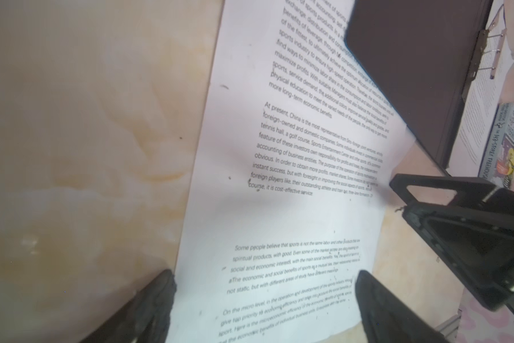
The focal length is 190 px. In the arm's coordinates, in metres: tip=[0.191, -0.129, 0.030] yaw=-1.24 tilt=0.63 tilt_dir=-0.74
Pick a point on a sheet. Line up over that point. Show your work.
Sheet: at (305, 138)
Going straight down, the gripper lands at: (237, 254)
Error right in the picture ≈ 0.051 m
Error up in the picture ≈ 0.064 m
Picture right, in the arm's axes = (cos(yaw), sin(yaw)) = (cos(-1.24), sin(-1.24)) = (0.325, -0.946)
Picture up, in the arm's axes = (-sin(yaw), cos(yaw)) = (0.946, 0.325)
Move = error right × picture right + error up × picture up = 0.051 × (0.325, -0.946) + 0.064 × (0.946, 0.325) = (0.077, -0.027) m
Goal = tip + move = (0.191, -0.129) + (0.077, -0.027) = (0.268, -0.156) m
Length of the move = √(0.077² + (-0.027)²) = 0.082 m
Lined up before moving (within 0.02 m)? 0.082 ≥ 0.02, so no
